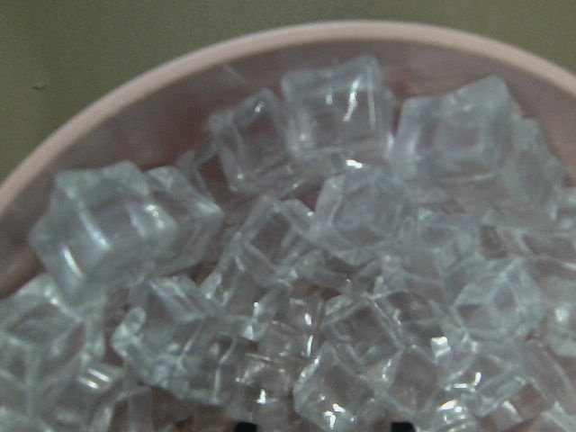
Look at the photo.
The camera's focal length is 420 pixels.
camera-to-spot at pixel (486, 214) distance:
11.7 cm.
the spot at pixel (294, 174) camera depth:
11.4 cm.
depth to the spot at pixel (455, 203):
11.8 cm.
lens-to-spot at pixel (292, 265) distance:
13.0 cm.
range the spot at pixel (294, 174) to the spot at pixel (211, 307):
4.8 cm.
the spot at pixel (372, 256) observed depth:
12.6 cm.
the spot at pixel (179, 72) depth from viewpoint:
8.1 cm.
